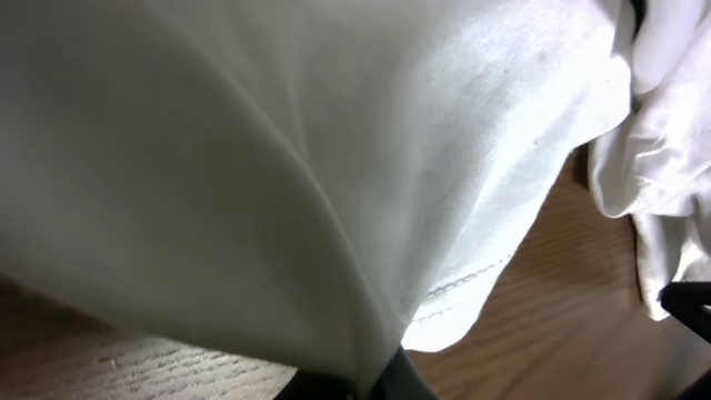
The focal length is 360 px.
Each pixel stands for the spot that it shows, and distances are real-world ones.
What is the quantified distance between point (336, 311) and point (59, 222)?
6.5cm

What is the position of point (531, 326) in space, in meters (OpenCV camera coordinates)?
(0.088, 0.063, 0.181)

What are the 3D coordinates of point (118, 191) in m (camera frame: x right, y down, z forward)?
(-0.050, -0.002, 0.075)

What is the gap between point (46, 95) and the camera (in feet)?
0.212

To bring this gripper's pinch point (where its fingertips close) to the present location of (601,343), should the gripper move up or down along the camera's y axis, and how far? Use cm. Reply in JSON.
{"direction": "down", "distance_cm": 6.2}

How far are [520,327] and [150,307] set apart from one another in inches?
6.38

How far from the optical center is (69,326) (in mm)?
77

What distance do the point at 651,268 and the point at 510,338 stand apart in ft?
0.404

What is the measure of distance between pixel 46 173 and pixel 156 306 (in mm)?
36

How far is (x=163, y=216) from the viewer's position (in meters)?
0.080

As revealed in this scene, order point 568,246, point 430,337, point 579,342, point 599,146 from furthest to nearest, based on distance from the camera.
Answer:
point 579,342 → point 568,246 → point 599,146 → point 430,337

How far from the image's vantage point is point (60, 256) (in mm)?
73

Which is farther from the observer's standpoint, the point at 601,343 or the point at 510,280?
the point at 601,343

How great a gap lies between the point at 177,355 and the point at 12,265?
0.132 feet

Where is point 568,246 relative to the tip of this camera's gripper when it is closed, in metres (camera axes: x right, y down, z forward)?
(0.104, -0.011, 0.081)

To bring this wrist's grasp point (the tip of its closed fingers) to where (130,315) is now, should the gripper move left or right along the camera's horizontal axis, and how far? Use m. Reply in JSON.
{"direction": "left", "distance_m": 0.052}

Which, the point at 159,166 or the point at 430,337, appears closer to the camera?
the point at 159,166

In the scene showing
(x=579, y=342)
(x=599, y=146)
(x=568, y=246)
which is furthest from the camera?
(x=579, y=342)

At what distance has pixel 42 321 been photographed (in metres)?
0.074

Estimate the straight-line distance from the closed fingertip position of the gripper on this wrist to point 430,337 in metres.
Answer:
0.037

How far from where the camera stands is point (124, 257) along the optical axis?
0.079m

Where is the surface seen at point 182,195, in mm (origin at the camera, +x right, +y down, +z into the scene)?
(-39, -1, 80)

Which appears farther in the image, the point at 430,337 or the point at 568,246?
the point at 568,246

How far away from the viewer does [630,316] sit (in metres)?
0.251

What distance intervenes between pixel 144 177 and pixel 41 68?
0.025 meters

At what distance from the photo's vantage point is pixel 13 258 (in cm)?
7.0

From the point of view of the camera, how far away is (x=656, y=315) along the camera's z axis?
265mm
